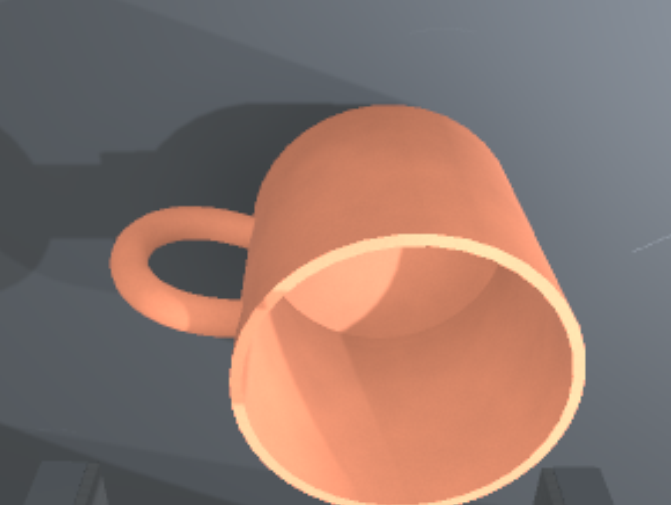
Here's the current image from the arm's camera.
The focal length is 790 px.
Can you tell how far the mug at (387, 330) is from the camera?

About 28.2 cm.

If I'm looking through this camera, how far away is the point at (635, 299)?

It's roughly 28.2 cm from the lens.

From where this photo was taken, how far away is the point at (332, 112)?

About 24.7 cm.

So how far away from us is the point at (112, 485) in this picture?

Around 32.3 cm.

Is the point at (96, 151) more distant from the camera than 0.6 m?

No.

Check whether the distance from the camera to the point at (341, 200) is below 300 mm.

Yes.

